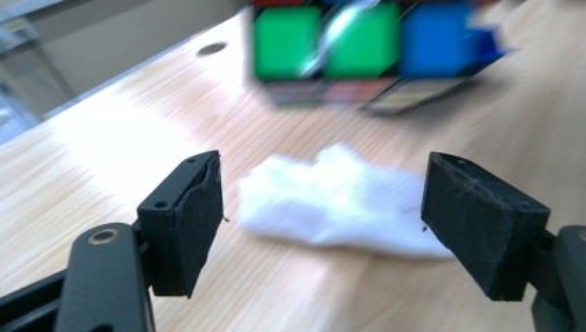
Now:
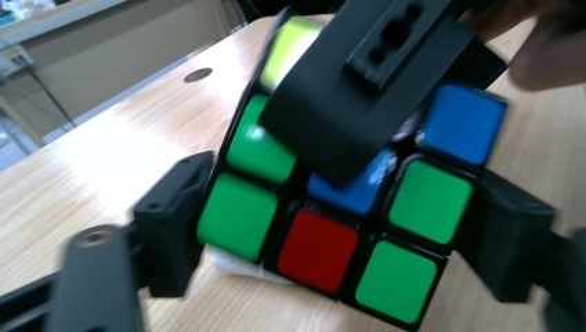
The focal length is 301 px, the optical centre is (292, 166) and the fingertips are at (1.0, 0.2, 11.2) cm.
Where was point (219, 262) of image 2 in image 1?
[249, 222]
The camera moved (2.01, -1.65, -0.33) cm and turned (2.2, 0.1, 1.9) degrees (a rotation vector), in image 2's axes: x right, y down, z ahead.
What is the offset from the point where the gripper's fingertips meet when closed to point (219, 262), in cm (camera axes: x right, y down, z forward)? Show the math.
In image 1: (249, 222)
Lens distortion: small
With the camera's turn undone = (249, 222) rotated by (-2.2, -0.1, -1.9) degrees = (250, 235)
Shift in x = 250 - 219 = 31 px
Pixels from centre = 250 - 292 = -42 px
Depth = (focal length × move right - pixels from centre × move ahead) / shift = (301 × 2.01 - (-42) × (-0.33)) / 31 = (605.01 - 13.86) / 31 = 591.15 / 31 = 19.1 cm
Right of the camera = (x - centre x) × depth / focal length = (219 - 292) × 19.1 / 301 = -4.6 cm
Down from the camera = (y - centre y) × depth / focal length = (262 - 166) × 19.1 / 301 = 6.1 cm
From the fingertips = (right, down, depth) - fingertips = (-4.6, 6.1, 19.1) - (1.0, 0.2, 11.2) = (-5.6, 5.9, 7.9) cm
Between the fingers? no
